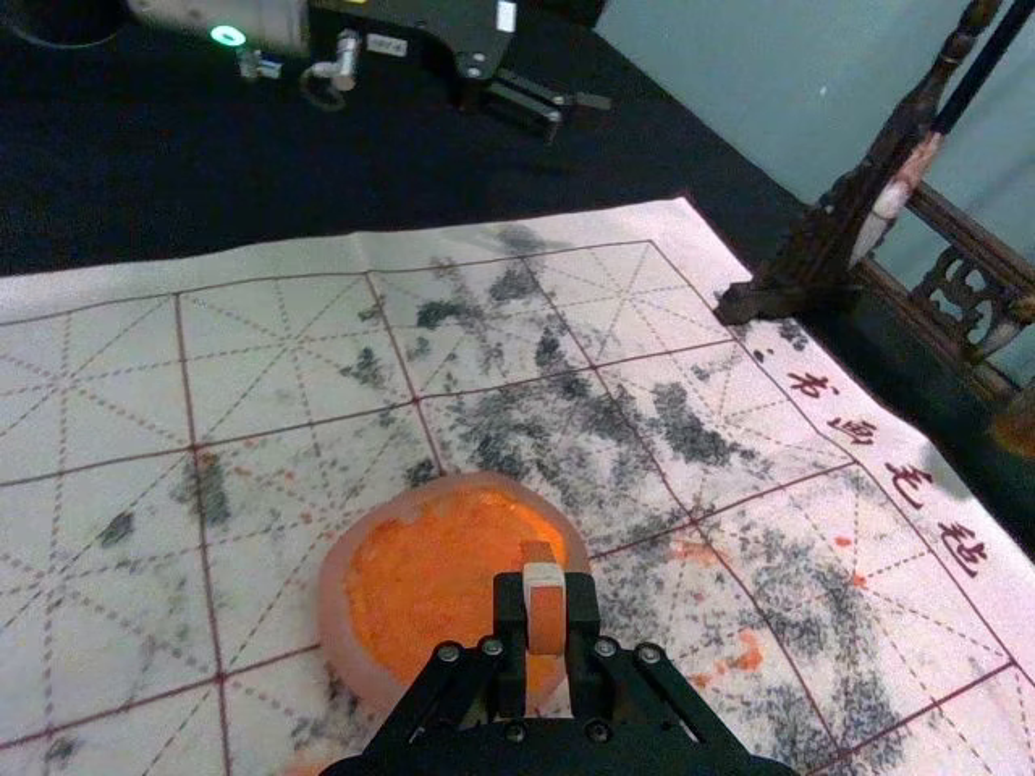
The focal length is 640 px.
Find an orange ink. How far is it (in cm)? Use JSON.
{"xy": [429, 584], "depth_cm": 23.3}
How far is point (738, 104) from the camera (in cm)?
55.2
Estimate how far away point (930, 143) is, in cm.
29.4
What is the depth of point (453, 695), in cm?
12.9
